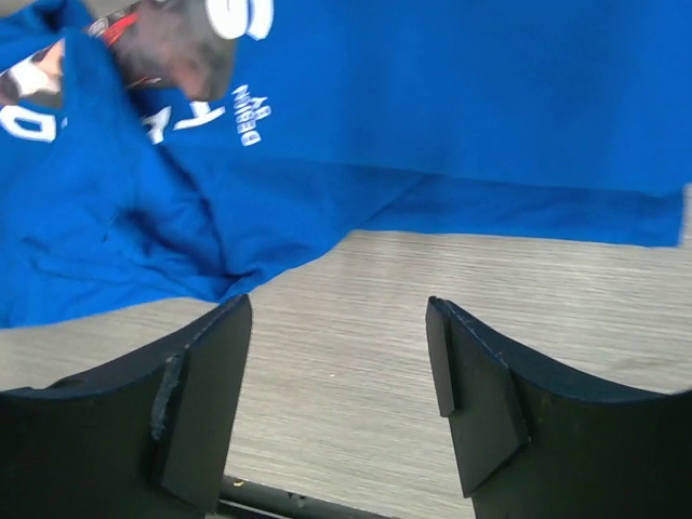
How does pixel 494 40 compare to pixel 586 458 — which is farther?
pixel 494 40

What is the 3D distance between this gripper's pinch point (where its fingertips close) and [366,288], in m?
0.117

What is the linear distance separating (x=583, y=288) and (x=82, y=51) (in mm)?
290

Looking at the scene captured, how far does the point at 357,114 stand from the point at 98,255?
21.1 cm

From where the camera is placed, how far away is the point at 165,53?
8.59 inches

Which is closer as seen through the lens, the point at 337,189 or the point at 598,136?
the point at 598,136

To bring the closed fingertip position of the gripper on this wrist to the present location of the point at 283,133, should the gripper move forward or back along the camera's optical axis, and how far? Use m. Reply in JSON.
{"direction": "forward", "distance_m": 0.068}

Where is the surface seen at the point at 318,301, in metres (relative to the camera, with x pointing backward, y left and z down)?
(-0.276, 0.019, 0.027)

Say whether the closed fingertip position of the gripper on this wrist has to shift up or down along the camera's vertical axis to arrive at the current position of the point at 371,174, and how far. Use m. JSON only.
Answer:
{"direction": "up", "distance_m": 0.065}

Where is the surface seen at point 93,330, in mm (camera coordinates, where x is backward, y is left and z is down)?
(-334, 202, 57)

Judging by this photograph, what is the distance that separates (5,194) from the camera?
29.5cm

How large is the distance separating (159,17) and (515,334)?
0.256 metres

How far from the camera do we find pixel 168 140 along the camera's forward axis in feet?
0.755

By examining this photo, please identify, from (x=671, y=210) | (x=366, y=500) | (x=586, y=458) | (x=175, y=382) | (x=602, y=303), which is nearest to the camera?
(x=586, y=458)

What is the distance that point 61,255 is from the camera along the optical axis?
0.299 m

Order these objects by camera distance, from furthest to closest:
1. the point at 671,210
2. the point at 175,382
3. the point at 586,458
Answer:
the point at 671,210 → the point at 175,382 → the point at 586,458

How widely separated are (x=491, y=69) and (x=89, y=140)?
0.213 metres

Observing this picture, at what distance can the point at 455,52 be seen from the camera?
0.619ft

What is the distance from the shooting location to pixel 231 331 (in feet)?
0.403

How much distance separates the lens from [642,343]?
0.231 metres

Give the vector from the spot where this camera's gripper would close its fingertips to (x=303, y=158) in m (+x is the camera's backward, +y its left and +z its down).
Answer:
(-0.073, 0.021, -0.071)

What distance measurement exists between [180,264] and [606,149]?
0.788 ft

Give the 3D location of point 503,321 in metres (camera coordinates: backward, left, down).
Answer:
(-0.248, -0.091, 0.037)

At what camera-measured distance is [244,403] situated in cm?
31.2

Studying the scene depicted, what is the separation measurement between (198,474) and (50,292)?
281 mm

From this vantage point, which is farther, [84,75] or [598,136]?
[84,75]

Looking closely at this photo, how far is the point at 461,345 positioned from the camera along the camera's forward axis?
113 mm
